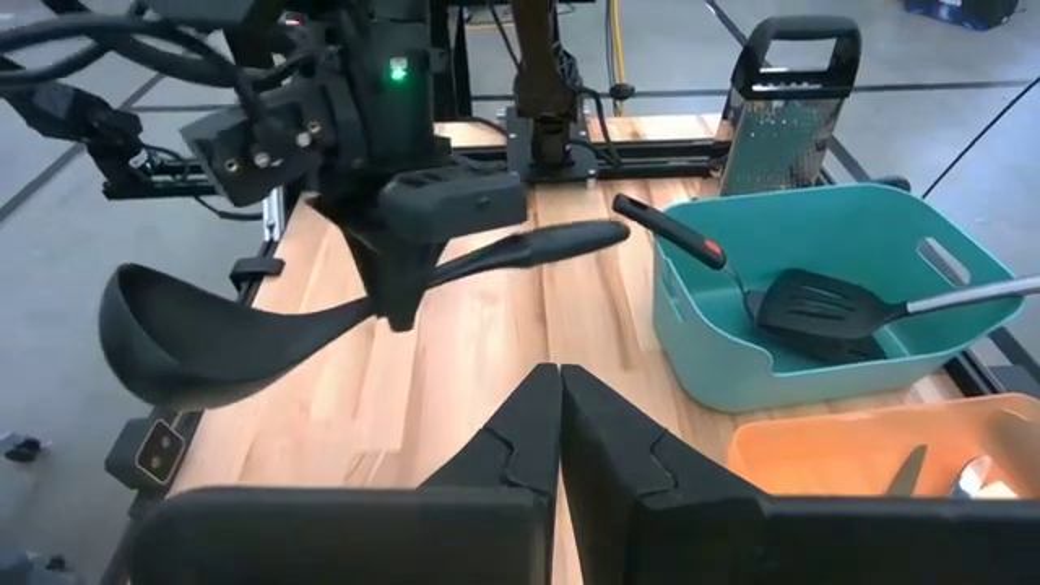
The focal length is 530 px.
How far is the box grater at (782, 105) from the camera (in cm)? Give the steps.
Actual size ~ 12.1 cm
Opposite edges: (730, 91), (836, 120)
Apparent size = sqrt((836 - 730)**2 + (120 - 91)**2) = 110 px
Distance from the camera = focal length * actual size / apparent size = 530 * 12.1 / 110 = 58.3 cm
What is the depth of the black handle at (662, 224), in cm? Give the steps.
Actual size ~ 11.8 cm
Opposite edges: (615, 196), (725, 262)
Apparent size = sqrt((725 - 615)**2 + (262 - 196)**2) = 128 px
Distance from the camera = focal length * actual size / apparent size = 530 * 11.8 / 128 = 48.9 cm
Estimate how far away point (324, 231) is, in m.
0.693
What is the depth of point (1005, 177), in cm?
221.7
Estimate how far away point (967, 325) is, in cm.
45.1
